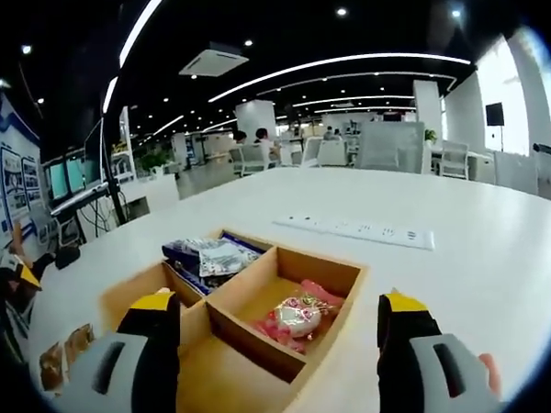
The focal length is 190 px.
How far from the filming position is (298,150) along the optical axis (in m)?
3.551

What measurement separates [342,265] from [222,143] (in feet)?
17.326

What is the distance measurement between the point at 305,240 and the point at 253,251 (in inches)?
4.11

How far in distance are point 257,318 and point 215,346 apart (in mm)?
50

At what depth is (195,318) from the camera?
0.422ft

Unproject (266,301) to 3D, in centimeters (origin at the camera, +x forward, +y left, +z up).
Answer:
(18.1, 0.9, -9.7)

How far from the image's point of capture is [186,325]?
123mm

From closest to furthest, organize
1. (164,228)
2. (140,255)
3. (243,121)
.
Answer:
(140,255)
(164,228)
(243,121)

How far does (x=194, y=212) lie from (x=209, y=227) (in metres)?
0.142

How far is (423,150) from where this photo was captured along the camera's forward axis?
76.8 cm

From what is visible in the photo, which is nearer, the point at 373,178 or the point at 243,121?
the point at 373,178

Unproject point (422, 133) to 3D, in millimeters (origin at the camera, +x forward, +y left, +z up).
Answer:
(760, -786, 396)

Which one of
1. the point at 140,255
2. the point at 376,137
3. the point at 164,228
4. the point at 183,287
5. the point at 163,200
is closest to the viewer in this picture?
the point at 183,287

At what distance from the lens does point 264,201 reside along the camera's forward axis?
513 millimetres

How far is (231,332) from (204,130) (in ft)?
18.253

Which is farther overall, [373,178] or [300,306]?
[373,178]

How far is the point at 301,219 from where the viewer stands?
0.375 metres

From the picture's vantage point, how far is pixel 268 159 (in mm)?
3117

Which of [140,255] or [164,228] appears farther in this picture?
[164,228]

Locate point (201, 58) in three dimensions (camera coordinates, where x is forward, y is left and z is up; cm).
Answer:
(216.3, 114.6, 228.0)

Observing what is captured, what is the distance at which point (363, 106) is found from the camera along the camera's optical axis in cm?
457.6

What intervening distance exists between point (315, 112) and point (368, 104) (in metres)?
1.639

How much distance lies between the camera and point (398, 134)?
34.83 inches
